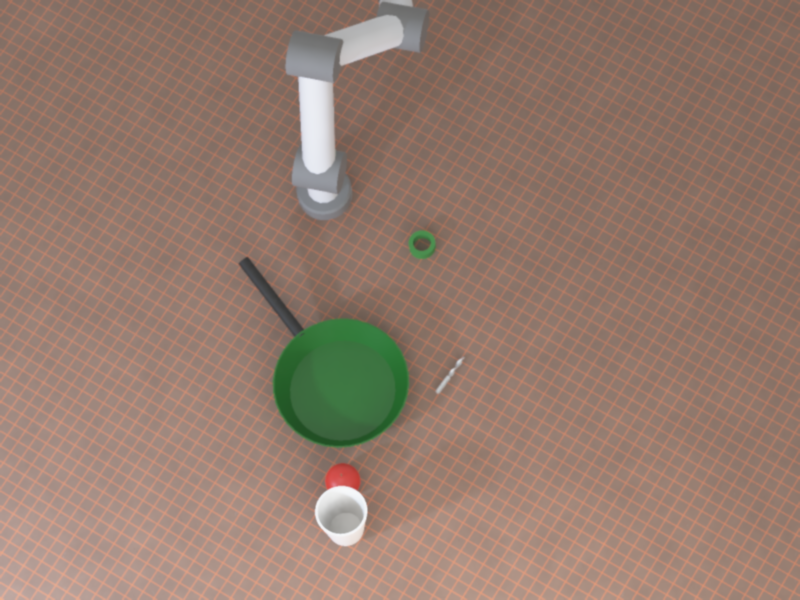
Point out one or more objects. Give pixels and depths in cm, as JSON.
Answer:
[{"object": "cup", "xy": [342, 515], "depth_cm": 510.9}]

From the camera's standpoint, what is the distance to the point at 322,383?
17.056 feet

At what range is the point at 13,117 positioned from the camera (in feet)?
17.80

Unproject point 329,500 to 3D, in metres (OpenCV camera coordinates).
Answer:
(-0.121, 0.343, 5.047)

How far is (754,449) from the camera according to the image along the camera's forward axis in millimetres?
5111

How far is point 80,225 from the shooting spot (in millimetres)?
5340

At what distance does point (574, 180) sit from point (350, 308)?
46.8cm

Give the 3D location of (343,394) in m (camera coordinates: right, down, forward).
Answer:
(-0.099, 0.166, 5.189)

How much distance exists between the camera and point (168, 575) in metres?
5.09

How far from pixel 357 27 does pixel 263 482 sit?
810 mm

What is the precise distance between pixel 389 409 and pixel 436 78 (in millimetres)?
646

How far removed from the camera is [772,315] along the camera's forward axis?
5197 mm

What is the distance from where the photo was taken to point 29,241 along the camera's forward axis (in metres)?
5.33

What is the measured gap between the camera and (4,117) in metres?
5.43

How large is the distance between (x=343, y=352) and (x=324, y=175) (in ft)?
1.03

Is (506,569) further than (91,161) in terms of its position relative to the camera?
No
